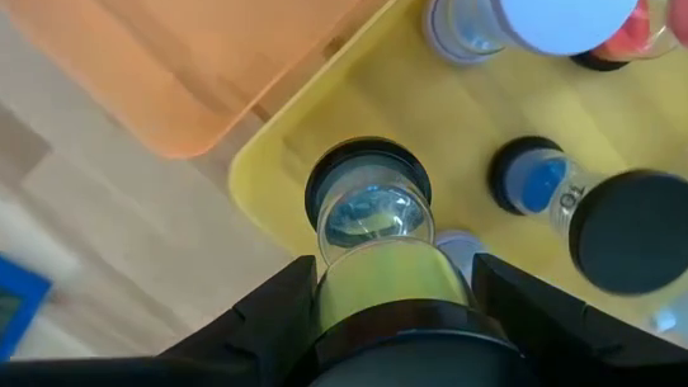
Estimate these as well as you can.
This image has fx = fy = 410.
Query: So how far away from us is the yellow tray at (282,188) in this picture?
1: 83 centimeters 2: 23 centimeters 3: 156 centimeters 4: 44 centimeters
Result: 2: 23 centimeters
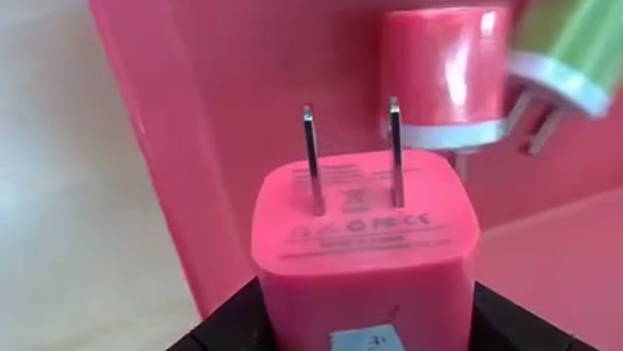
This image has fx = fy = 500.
Query: So how far away from us is the green charger at (585,31) in this picture?
1: 9 centimeters 2: 4 centimeters 3: 6 centimeters 4: 13 centimeters
Result: 4: 13 centimeters
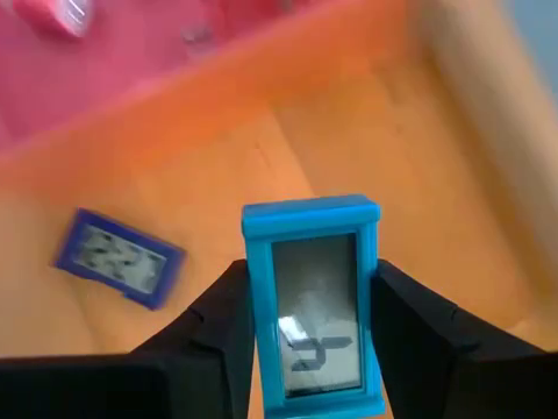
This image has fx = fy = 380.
Query: So how far away from us is the teal-framed flat rectangle at (310,305) in this picture?
1: 5 centimeters 2: 10 centimeters
Result: 2: 10 centimeters
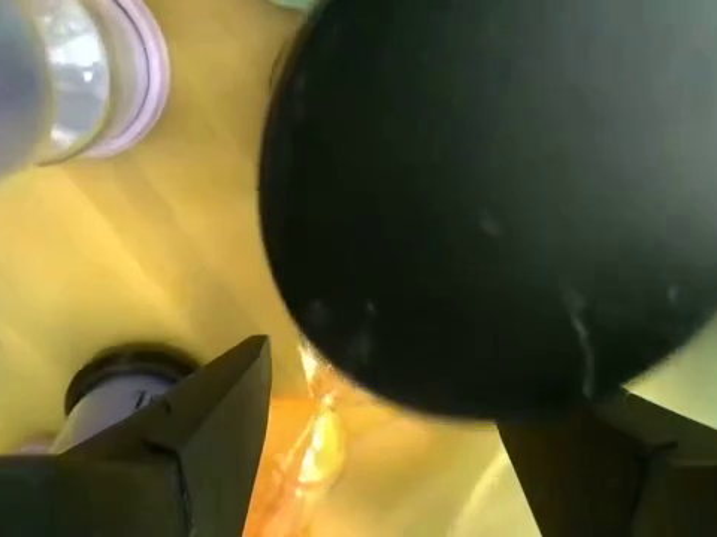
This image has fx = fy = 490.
Query: So how far away from us is the black roll at (510,194) in this picture?
1: 2 centimeters 2: 5 centimeters 3: 3 centimeters
Result: 2: 5 centimeters
